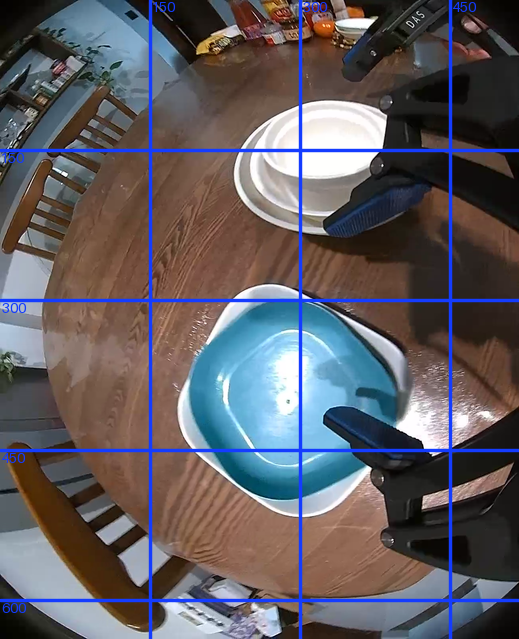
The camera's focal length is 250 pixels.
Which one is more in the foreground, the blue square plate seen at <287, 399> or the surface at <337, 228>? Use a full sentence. The blue square plate seen at <287, 399> and the surface at <337, 228> differ in depth, and the closer of them is the surface at <337, 228>.
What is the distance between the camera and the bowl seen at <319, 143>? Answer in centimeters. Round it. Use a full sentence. The bowl seen at <319, 143> lies at roughly 13 cm from the camera.
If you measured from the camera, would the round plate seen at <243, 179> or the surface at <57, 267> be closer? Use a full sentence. Of the two, the round plate seen at <243, 179> and the surface at <57, 267>, the one nearest the camera is the round plate seen at <243, 179>.
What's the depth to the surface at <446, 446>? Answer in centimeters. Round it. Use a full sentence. The surface at <446, 446> has a depth from the camera of 12 cm.
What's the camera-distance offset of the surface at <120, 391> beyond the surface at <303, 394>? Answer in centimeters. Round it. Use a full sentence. Along the optical axis, the surface at <120, 391> is offset behind the surface at <303, 394> by 9 cm.
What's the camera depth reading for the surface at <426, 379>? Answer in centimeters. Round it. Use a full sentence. Judging by eye, the surface at <426, 379> is 14 cm from the camera.
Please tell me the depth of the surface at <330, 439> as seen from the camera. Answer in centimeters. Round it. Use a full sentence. From the viewpoint of this photo, the surface at <330, 439> is 14 cm away.
